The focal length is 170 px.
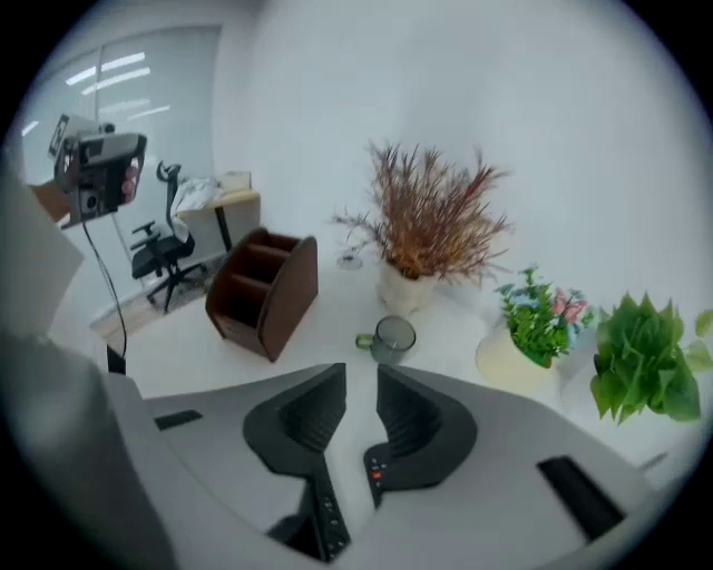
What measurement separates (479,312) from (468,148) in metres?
0.341

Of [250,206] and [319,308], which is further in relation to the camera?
[250,206]

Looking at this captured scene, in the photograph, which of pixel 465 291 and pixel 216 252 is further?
pixel 216 252

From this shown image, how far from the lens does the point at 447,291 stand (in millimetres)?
380

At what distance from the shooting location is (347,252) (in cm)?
47.4

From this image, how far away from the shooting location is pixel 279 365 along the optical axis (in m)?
0.209

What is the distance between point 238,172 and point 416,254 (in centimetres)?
182.0

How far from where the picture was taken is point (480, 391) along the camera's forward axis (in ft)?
0.200

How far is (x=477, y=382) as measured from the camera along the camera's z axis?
21.5 centimetres

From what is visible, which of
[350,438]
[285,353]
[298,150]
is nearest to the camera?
[350,438]

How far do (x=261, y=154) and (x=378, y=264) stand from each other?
3.836ft

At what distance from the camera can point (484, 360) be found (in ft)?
0.749

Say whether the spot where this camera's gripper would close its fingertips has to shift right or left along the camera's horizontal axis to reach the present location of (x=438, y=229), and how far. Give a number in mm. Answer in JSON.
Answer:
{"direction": "right", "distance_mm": 107}

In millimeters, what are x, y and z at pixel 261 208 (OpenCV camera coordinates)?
(-791, -603, 1185)

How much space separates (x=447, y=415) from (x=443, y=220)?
0.202 meters

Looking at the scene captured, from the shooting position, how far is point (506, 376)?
0.627ft

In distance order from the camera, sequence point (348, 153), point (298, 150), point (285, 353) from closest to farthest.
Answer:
point (285, 353) → point (348, 153) → point (298, 150)

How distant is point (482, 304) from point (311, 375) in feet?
1.290

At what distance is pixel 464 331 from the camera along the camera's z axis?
0.982 feet

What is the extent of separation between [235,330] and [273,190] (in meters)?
1.015

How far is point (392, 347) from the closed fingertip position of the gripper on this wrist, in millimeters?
111

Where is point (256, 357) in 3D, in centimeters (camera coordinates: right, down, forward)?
(-14.8, 10.7, 21.0)

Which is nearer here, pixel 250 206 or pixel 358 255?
pixel 358 255

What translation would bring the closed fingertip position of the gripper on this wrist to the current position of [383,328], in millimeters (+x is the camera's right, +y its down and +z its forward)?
(40, 9, 118)

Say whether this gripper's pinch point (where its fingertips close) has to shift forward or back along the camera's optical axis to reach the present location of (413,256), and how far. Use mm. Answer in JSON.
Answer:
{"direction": "forward", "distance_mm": 127}

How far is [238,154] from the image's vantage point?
1.195 metres

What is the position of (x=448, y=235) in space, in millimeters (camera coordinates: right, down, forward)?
(113, -61, 197)
